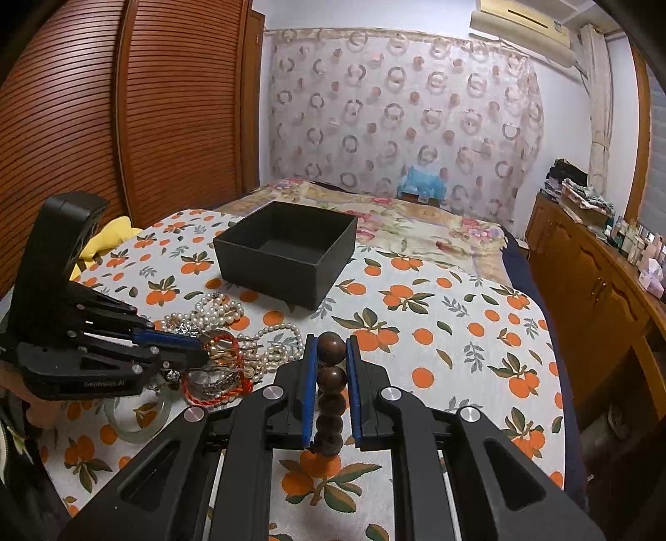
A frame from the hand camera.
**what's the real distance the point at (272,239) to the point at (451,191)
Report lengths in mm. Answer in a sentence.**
The actual distance between the point at (272,239) and the point at (451,191) is close to 1916 mm.

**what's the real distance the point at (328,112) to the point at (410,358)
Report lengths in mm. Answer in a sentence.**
The actual distance between the point at (328,112) and the point at (410,358) is close to 2174 mm.

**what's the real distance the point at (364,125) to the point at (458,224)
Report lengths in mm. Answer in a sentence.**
The actual distance between the point at (364,125) and the point at (458,224) is close to 1190 mm.

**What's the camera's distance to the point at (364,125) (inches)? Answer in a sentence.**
The range from the camera to the point at (364,125) is 70.6 in.

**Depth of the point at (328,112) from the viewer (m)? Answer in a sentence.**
From the viewpoint of this photo, the point at (328,112) is 1.815 m away.

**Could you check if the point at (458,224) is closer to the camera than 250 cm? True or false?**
true

